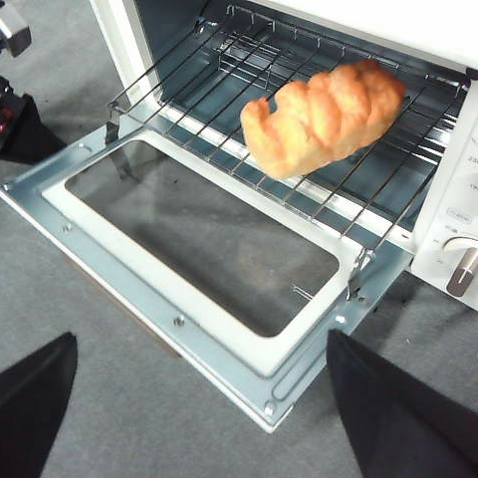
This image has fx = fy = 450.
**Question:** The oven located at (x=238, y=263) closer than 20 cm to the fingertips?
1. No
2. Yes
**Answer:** 1

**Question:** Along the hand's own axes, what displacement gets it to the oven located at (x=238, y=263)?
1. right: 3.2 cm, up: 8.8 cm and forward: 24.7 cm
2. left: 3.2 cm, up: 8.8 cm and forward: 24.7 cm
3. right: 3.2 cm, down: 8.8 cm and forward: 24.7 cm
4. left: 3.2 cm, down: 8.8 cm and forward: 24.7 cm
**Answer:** 3

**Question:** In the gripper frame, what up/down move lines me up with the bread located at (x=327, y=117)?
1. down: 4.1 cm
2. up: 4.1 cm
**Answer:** 2

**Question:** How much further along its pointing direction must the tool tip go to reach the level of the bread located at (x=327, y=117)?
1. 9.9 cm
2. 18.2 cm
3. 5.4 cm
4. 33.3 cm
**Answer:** 2

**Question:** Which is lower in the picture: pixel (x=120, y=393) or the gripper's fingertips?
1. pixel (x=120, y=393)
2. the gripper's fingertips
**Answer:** 1

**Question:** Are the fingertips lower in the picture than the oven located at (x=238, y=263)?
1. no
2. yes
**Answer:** 2

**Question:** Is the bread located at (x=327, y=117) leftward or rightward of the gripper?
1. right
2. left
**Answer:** 1

